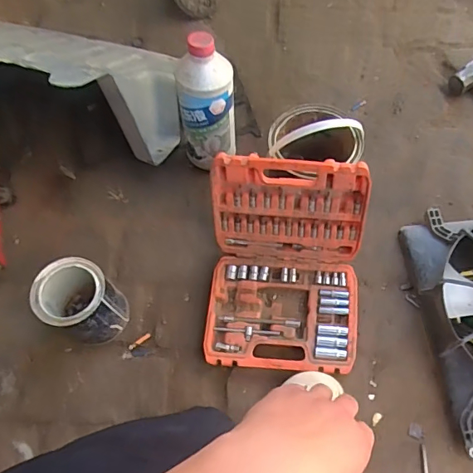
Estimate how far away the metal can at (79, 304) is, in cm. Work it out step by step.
Edge pixels: (29, 302), (128, 303)
Physical span ~ 16.0 cm
Span in pixels = sqrt((128 - 29)**2 + (303 - 302)**2) = 99 px
Focal length ~ 470 px
Distance from the camera = focal length * physical span / span in pixels = 470 * 16.0 / 99 = 76.0 cm
